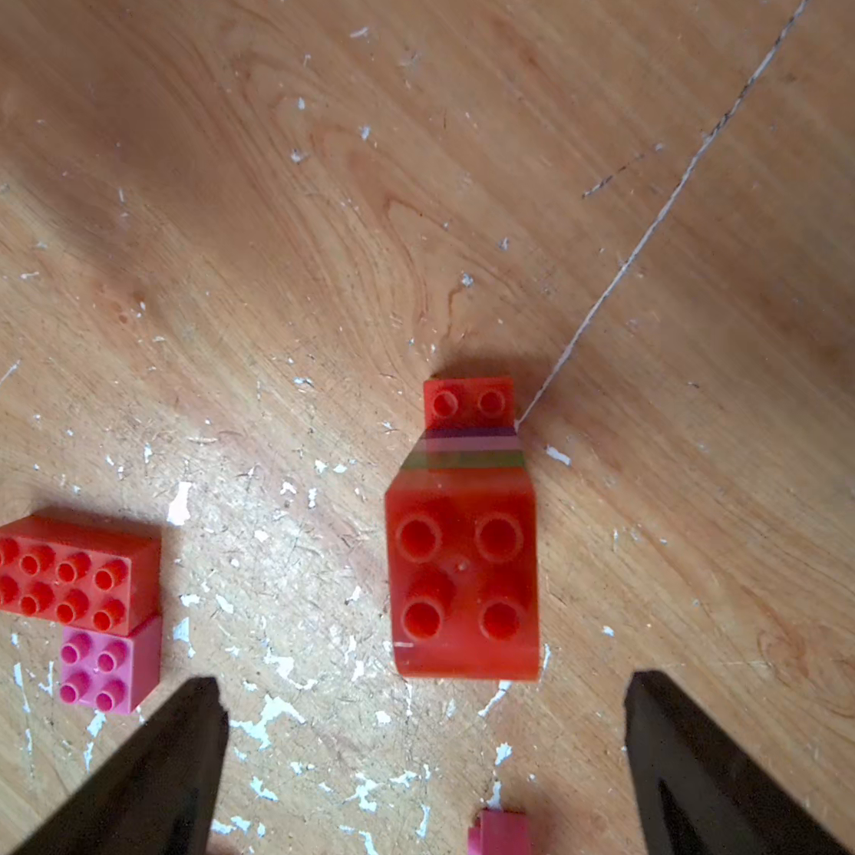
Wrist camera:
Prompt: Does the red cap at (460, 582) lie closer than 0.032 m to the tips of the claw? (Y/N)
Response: Y

